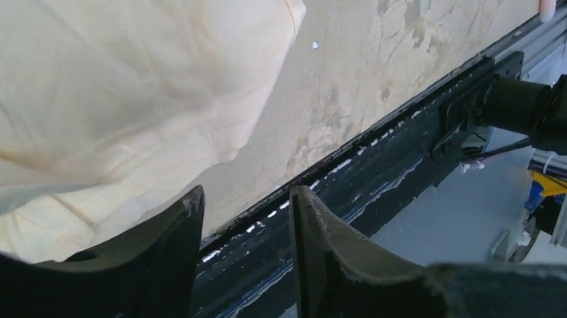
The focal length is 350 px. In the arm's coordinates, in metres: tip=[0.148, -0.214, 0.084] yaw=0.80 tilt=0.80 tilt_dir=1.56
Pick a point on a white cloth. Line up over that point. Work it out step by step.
White cloth: pixel (110, 43)
Going straight down, the gripper lands at: (182, 144)
Offset right in the picture ≈ -0.034 m
Offset up in the picture ≈ 0.059 m
Picture right, in the arm's axes = (cos(yaw), sin(yaw)) = (cos(0.80), sin(0.80)) = (0.697, 0.717)
Picture up, in the arm's axes = (-sin(yaw), cos(yaw)) = (-0.717, 0.697)
Move = offset right × picture right + offset up × picture up = -0.034 × (0.697, 0.717) + 0.059 × (-0.717, 0.697) = (-0.066, 0.017) m
Target = tip + move = (0.148, -0.214) + (-0.066, 0.017) = (0.082, -0.197) m
Distance to move = √((-0.066)² + 0.017²) = 0.068 m
Lined up to begin with (within 0.02 m)? 0.068 ≥ 0.02, so no
